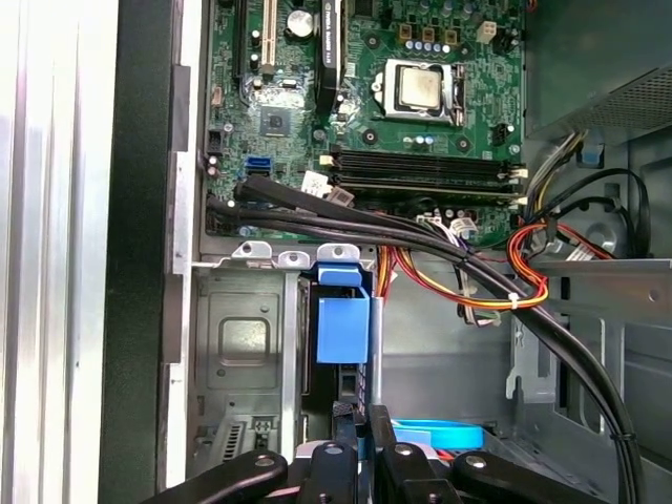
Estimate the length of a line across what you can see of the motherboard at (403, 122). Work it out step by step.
Actual size ≈ 24.6 cm
Edges: (207, 122), (521, 122)
Apparent size = 521 - 207 = 314 px
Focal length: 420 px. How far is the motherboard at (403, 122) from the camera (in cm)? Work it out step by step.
Distance from the camera = focal length · actual size / apparent size = 420 · 24.6 / 314 = 32.9 cm
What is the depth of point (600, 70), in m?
0.264
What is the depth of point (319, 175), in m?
0.239
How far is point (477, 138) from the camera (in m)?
0.328
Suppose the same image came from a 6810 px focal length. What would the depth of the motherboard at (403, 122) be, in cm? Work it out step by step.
Distance from the camera = focal length · actual size / apparent size = 6810 · 24.6 / 314 = 533.5 cm
